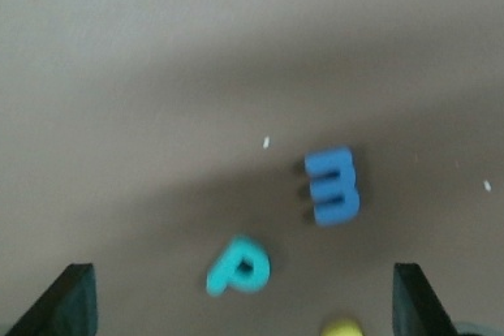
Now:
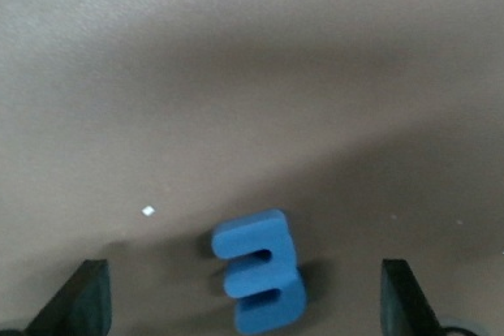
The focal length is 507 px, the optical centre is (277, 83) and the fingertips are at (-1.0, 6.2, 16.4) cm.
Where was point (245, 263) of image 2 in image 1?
[322, 180]
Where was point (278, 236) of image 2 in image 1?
[344, 163]
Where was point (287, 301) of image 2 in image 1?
[348, 204]
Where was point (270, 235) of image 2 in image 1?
[339, 162]
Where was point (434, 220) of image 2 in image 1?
[441, 161]
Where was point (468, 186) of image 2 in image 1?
[464, 141]
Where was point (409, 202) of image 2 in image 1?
[426, 148]
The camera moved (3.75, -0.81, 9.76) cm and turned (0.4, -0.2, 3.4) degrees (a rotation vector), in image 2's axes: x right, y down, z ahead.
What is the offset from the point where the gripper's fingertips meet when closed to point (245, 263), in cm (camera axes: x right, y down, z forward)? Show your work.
Same point in image 1: (322, 180)
Lens distortion: small
Corrected for the turn = (322, 180) rotated by (-0.4, 0.2, -3.4) degrees = (330, 181)
Parallax in x = 330 − 245 = 85 px
Pixels from centre = 330 − 277 = 53 px
Depth = (focal length × move right − pixels from centre × move ahead) ÷ parallax = (507 × 3.75 − 53 × 9.76) ÷ 85 = (1901.25 − 517.28) ÷ 85 = 1383.97 ÷ 85 = 16.3 cm
Right of the camera = (x − centre x) × depth ÷ focal length = (245 − 277) × 16.3 ÷ 507 = -1.0 cm
Down from the camera = (y − centre y) × depth ÷ focal length = (263 − 83) × 16.3 ÷ 507 = 5.8 cm
Offset = (right, down, depth) − fingertips = (-1.0, 5.8, 16.3) − (-1.0, 6.2, 16.4) = (0.0, -0.4, -0.1) cm
Between the fingers? yes
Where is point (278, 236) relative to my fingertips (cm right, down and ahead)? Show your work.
Same point in image 1: (344, 163)
Lens distortion: small
Corrected for the turn = (344, 163) rotated by (-0.4, 0.2, -3.4) degrees = (351, 162)
Parallax in y = 162 − 236 = -74 px
Pixels from centre = 162 − 83 = 79 px
Depth = (focal length × move down − pixels from centre × move ahead) ÷ parallax = (507 × (-0.81) − 79 × 9.76) ÷ (-74) = (-410.67 − 771.04) ÷ (-74) = -1181.71 ÷ (-74) = 16.0 cm
Right of the camera = (x − centre x) × depth ÷ focal length = (278 − 277) × 16.0 ÷ 507 = 0.0 cm
Down from the camera = (y − centre y) × depth ÷ focal length = (236 − 83) × 16.0 ÷ 507 = 4.8 cm
Offset = (right, down, depth) − fingertips = (0.0, 4.8, 16.0) − (-1.0, 6.2, 16.4) = (1.0, -1.4, -0.4) cm
Between the fingers? maybe
